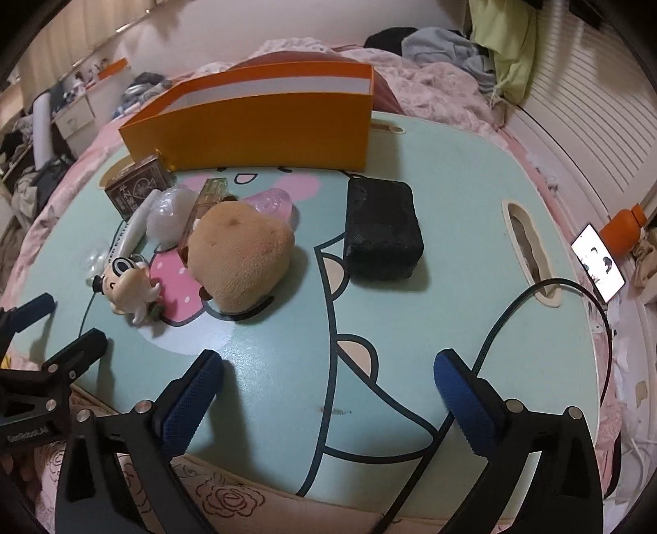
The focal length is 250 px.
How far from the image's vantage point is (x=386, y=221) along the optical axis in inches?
4.79

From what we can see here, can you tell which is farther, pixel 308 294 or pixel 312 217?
pixel 312 217

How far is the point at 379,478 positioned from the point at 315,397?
49 millimetres

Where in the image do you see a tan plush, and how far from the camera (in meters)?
(242,255), 0.108 meters

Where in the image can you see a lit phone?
(598, 263)

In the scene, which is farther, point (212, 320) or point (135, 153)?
point (135, 153)

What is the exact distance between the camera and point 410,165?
7.65 inches

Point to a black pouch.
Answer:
(382, 234)

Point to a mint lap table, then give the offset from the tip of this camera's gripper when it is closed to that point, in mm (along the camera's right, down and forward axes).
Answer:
(411, 329), offset (41, -12, -9)

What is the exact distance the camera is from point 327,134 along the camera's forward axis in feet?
0.520

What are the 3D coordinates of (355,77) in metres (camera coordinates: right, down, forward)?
(0.029, -0.213, 0.202)

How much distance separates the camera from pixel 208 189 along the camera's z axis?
0.504 feet

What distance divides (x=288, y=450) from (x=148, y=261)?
0.149 meters

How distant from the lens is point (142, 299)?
0.352ft

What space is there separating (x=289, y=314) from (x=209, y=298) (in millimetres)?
47

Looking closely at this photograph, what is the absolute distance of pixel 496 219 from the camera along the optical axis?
6.44 inches

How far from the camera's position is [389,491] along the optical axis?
7.9cm

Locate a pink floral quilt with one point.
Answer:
(230, 501)

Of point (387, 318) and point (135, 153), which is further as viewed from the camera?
point (135, 153)

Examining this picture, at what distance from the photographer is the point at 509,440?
0.152 ft

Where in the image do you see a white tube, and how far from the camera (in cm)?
(134, 230), 14.2 cm

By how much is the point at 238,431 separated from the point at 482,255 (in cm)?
17.3

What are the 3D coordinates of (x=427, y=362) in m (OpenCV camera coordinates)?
(0.048, 0.040, 0.111)
